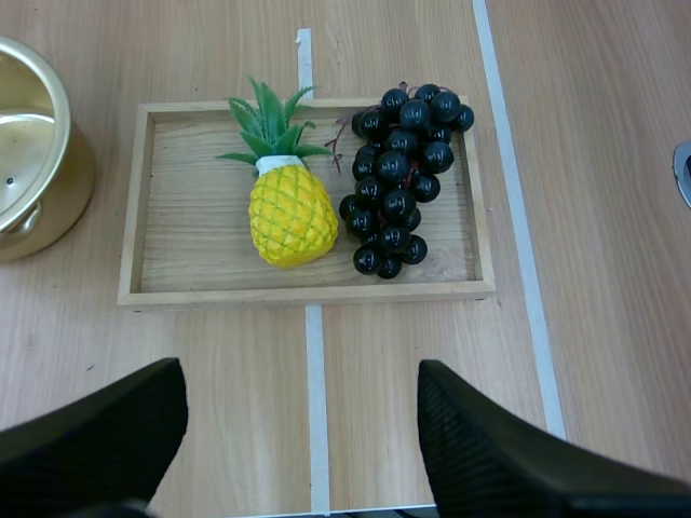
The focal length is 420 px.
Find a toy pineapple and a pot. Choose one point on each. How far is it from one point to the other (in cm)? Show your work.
Toy pineapple: pixel (294, 221), depth ≈ 25.5 cm
Pot: pixel (56, 161), depth ≈ 25.7 cm
Offset in the image plane ≈ 15.3 cm
Depth offset = 25.7 - 25.5 = 0.2 cm
Distance = √(offset in the image plane² + depth offset²) = √(15.3² + 0.2²) = 15.3 cm
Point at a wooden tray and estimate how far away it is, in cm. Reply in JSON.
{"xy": [190, 256], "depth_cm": 30.7}
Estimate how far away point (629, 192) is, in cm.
33.6
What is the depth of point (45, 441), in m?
0.07
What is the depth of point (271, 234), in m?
0.26
